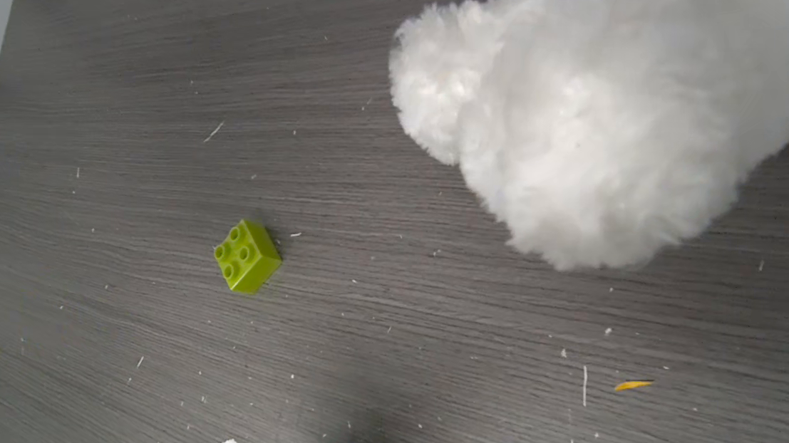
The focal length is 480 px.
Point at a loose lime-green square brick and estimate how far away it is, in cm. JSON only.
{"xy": [246, 255], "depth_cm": 31.2}
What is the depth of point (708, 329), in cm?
19.7
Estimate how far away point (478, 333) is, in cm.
24.5
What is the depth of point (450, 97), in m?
0.197
